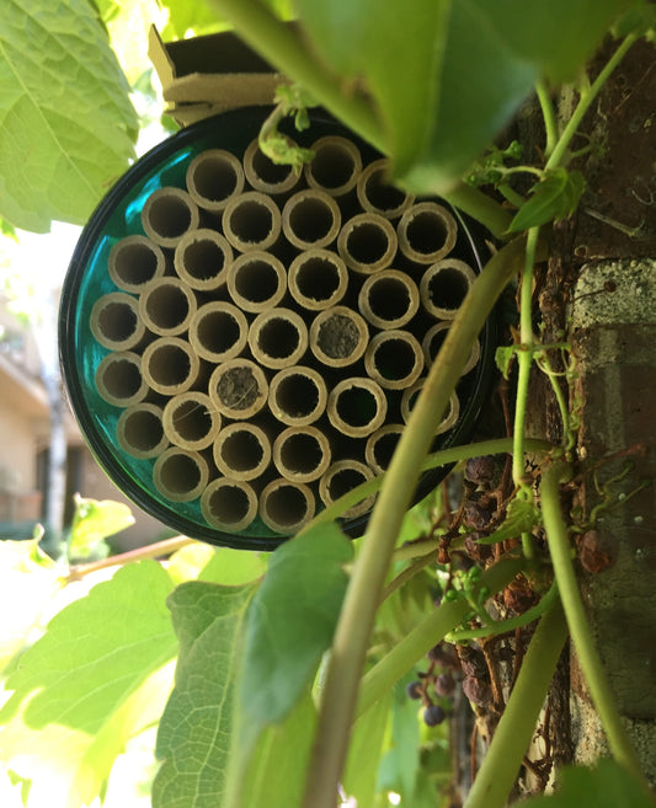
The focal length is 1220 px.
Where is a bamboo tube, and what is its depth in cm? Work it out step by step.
Position in the image: (214, 178)
Edge pixels: (203, 207), (224, 150)
Size in the image = sqrt((224 - 203)^2 + (207 - 150)^2) = 61 px
Real size ≈ 1.1 cm
Depth = focal length * real size / size in the image = 1220 * 1.1 / 61 = 22.0 cm
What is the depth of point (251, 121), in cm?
21.8
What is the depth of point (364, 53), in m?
0.130
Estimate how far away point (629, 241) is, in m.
0.196
